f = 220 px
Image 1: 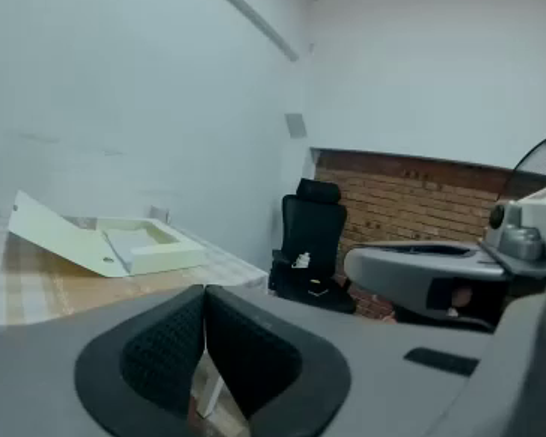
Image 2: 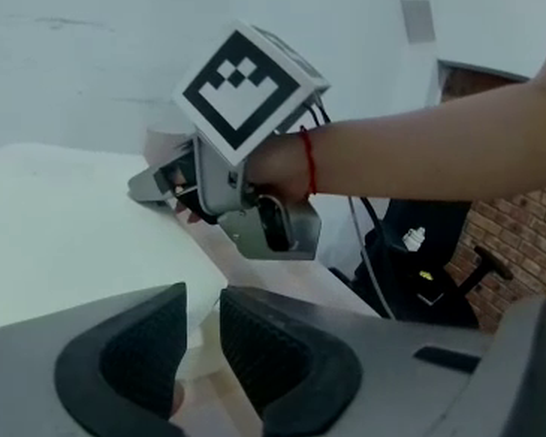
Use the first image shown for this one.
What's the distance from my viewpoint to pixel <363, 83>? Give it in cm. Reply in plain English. Looks like 155.9 cm.
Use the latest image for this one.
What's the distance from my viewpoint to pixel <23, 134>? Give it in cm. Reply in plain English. About 24.8 cm.
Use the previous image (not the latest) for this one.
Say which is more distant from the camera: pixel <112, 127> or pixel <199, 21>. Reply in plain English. Pixel <199, 21> is deeper.
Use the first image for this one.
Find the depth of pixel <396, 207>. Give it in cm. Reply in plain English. Somewhere near 170.1 cm.
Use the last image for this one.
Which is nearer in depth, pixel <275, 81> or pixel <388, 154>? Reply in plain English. It looks like pixel <275, 81> is nearer.
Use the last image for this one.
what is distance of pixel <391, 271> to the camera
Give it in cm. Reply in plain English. 95.7 cm from the camera.
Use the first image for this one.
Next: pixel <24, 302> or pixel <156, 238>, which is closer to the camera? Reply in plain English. Going with pixel <24, 302>.
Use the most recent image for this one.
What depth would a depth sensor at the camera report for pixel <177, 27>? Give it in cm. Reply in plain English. Looks like 34.8 cm.
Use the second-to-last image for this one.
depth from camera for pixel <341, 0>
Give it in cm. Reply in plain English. That's 153.5 cm.
